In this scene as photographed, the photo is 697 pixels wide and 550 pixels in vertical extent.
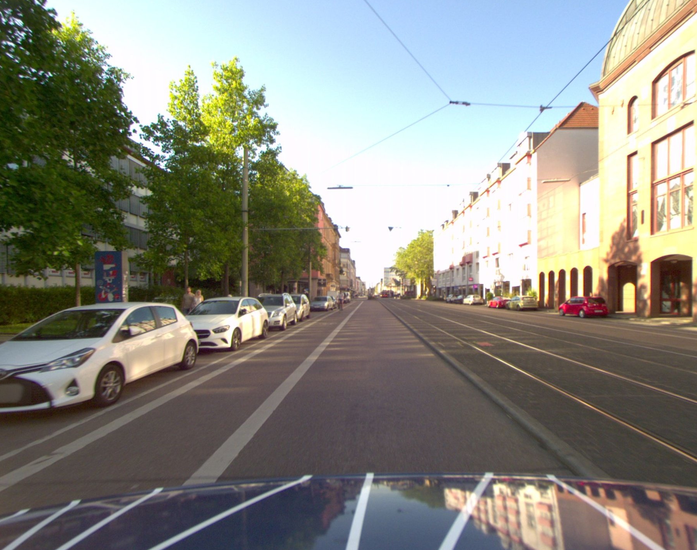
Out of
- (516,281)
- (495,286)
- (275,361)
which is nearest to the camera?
(275,361)

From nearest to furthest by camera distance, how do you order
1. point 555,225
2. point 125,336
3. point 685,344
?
point 125,336, point 685,344, point 555,225

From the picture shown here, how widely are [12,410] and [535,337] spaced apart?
17566mm

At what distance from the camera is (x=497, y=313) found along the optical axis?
123 feet

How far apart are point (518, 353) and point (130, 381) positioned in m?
11.0

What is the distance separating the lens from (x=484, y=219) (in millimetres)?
49179

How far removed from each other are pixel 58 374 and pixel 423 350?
10480 millimetres

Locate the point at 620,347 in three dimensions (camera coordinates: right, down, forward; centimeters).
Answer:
(1101, 294, 1331)

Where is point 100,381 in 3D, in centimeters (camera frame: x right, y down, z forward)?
(-355, 154, 524)

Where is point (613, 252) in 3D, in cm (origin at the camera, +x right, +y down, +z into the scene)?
(1794, -149, 2272)

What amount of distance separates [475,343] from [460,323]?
10746mm

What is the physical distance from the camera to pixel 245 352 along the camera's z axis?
10.8 metres

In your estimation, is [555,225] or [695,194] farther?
[555,225]

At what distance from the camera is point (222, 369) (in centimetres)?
843

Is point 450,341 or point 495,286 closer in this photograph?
point 450,341

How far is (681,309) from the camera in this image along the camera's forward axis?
20958mm

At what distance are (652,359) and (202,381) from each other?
13421mm

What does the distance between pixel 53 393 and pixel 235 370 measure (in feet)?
12.5

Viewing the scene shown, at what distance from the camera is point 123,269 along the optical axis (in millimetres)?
13407

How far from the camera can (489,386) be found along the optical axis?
7367 millimetres

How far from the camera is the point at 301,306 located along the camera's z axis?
2055cm

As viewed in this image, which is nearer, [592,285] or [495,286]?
[592,285]

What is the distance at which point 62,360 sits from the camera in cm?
508
